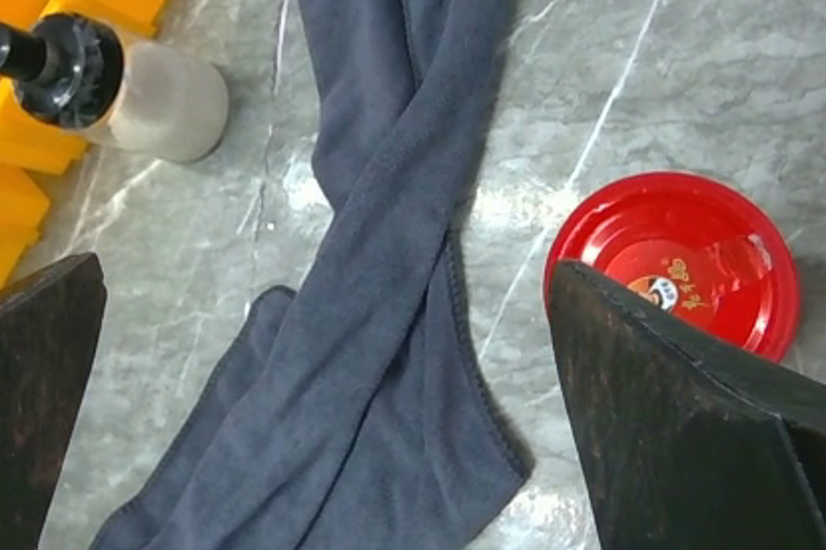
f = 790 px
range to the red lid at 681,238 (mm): 212
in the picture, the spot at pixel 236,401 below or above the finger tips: below
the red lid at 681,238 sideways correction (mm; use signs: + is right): 95
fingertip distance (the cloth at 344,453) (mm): 263
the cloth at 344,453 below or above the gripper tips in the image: below
